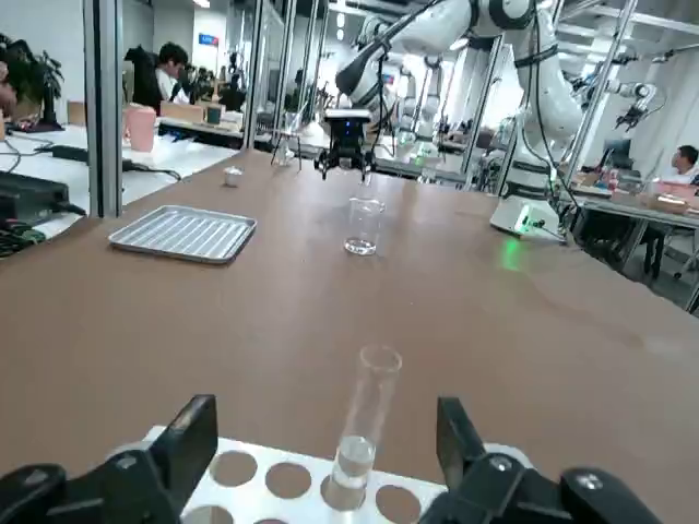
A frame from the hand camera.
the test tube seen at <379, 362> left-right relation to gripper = right
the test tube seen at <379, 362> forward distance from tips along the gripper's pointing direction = 0.024 meters
